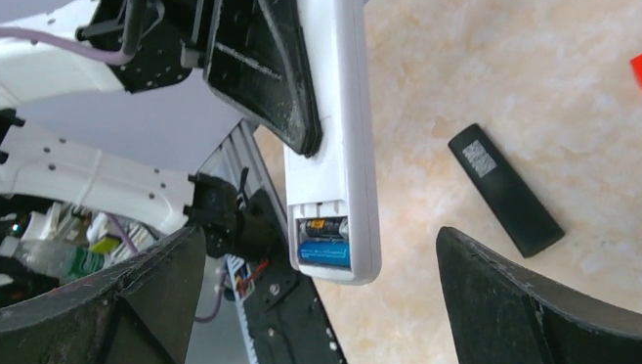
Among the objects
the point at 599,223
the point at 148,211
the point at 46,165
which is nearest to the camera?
the point at 599,223

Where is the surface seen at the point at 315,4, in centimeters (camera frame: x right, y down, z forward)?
(-0.2, -7.4, 17.6)

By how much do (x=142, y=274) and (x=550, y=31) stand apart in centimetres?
48.4

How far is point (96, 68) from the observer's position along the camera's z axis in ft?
1.038

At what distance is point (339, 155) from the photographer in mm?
166

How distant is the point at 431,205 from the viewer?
459 mm

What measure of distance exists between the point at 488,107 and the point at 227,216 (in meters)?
0.331

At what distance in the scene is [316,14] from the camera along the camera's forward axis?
17.6cm

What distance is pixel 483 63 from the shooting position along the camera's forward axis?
1.604 ft

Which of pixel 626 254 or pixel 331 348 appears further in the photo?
pixel 331 348

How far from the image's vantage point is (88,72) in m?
0.321

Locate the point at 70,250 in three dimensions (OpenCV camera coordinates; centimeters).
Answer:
(-48.1, 13.0, 81.8)

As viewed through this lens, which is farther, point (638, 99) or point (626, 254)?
point (638, 99)

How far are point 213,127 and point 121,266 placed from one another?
0.760m

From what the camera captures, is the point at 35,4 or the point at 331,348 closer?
the point at 331,348

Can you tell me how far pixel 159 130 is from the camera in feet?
2.613

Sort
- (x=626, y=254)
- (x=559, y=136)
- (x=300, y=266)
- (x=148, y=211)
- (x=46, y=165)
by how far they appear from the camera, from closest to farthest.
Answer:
(x=300, y=266) → (x=626, y=254) → (x=559, y=136) → (x=46, y=165) → (x=148, y=211)

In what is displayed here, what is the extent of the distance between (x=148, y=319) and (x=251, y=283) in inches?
20.44

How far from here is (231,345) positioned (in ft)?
1.913

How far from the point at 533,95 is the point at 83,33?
1.336 feet

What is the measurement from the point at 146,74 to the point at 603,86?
1.303 ft

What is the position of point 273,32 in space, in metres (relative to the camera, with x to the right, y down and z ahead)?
(-0.020, -0.063, 0.179)

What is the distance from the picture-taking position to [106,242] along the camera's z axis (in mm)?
1008
